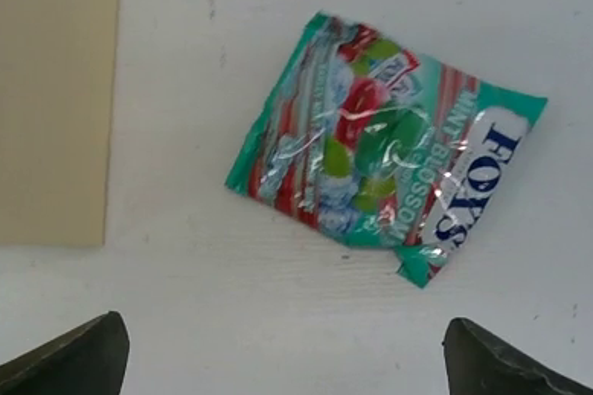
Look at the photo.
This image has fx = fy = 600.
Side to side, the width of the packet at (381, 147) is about 15 cm.
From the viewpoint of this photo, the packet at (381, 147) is 35 cm away.
